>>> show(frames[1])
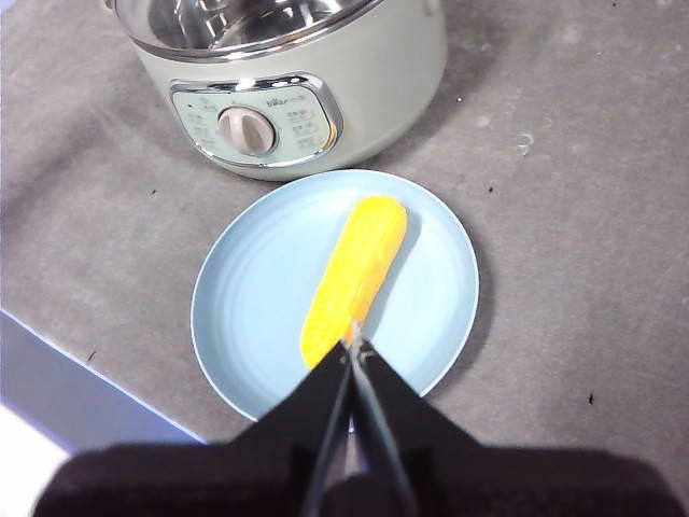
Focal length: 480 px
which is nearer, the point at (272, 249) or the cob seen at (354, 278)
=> cob seen at (354, 278)
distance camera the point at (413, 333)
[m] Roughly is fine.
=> 0.32
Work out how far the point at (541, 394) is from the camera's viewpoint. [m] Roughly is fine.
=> 0.29
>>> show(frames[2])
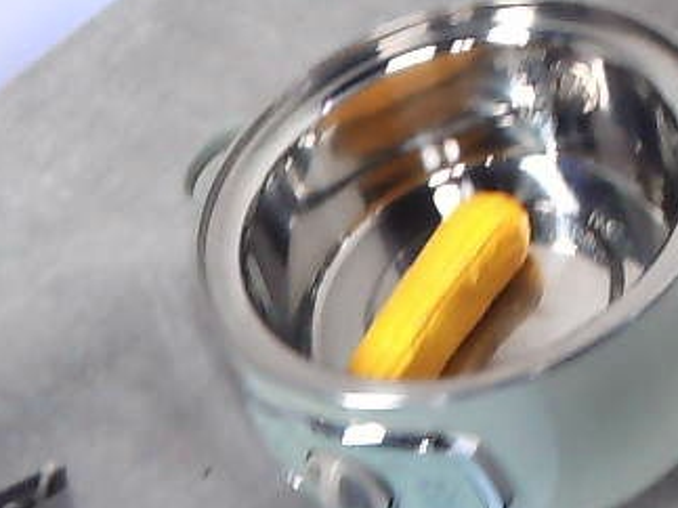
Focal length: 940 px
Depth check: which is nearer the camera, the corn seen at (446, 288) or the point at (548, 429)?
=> point at (548, 429)
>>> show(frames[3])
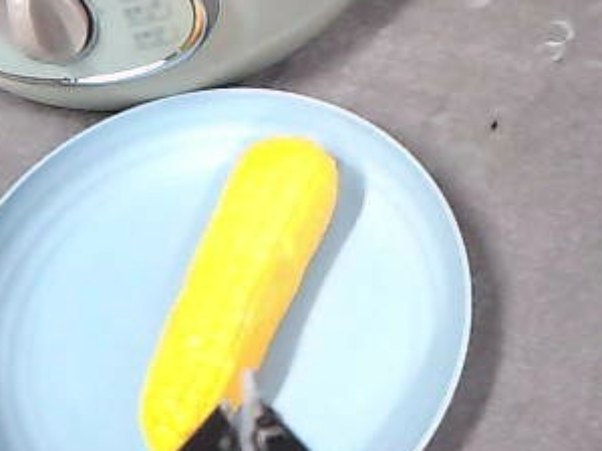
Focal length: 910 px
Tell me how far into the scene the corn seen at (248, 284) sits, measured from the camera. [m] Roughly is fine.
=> 0.32
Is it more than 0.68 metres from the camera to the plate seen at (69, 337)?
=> nope
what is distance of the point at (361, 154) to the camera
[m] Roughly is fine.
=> 0.36
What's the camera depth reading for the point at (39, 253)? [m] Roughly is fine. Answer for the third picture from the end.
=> 0.44
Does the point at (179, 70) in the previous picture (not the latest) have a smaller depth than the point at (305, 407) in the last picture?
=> nope
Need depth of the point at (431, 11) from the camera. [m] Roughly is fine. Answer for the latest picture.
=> 0.42
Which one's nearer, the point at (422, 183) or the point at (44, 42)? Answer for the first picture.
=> point at (422, 183)
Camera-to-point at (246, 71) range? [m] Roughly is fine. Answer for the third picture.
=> 0.39
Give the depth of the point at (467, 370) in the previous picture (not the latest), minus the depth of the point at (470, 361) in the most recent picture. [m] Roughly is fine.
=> 0.13
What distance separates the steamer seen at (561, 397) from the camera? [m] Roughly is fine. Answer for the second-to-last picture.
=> 0.34
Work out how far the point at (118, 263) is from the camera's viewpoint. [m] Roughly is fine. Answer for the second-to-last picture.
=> 0.67
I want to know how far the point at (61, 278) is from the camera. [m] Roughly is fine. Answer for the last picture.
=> 0.37
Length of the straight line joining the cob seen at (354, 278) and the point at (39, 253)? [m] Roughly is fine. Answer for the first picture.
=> 0.31
